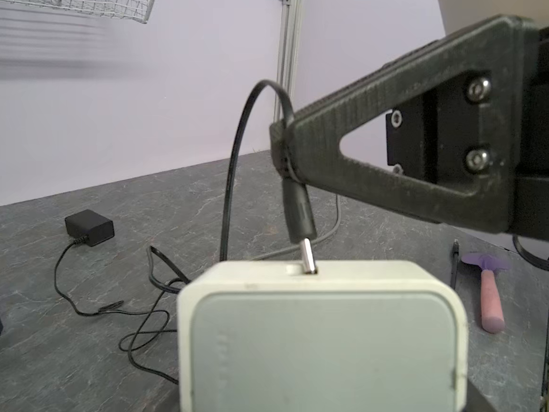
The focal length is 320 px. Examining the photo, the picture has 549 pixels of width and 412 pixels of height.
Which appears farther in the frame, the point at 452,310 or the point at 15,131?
the point at 15,131

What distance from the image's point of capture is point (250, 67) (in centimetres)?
82.3

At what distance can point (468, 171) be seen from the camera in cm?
10.3

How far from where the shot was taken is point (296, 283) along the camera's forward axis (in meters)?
0.075

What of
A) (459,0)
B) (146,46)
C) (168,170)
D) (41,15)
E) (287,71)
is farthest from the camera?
(287,71)

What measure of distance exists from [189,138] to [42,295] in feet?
1.455

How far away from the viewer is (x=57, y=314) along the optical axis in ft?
1.190

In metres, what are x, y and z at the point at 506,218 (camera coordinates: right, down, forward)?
(0.081, 0.004, 0.101)

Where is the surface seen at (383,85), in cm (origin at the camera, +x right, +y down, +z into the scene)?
(3.3, -3.4, 9.5)

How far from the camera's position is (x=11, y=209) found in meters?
0.533

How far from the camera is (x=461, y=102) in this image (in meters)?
0.101

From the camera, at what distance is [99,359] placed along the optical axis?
0.317 m

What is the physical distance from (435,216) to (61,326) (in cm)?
37.8

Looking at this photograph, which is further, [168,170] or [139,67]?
[168,170]

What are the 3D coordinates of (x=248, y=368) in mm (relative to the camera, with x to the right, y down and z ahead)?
(-5, 34, 74)

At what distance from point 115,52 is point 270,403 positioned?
66.5 centimetres

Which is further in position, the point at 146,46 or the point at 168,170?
the point at 168,170

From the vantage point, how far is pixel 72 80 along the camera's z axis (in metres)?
0.574

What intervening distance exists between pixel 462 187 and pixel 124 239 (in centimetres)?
47.2

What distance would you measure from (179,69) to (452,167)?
0.684m

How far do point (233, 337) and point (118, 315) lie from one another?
338 mm

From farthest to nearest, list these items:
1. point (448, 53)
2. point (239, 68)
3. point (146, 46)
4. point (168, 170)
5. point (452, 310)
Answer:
point (239, 68) > point (168, 170) > point (146, 46) > point (448, 53) > point (452, 310)

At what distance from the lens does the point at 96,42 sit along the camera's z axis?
583 mm
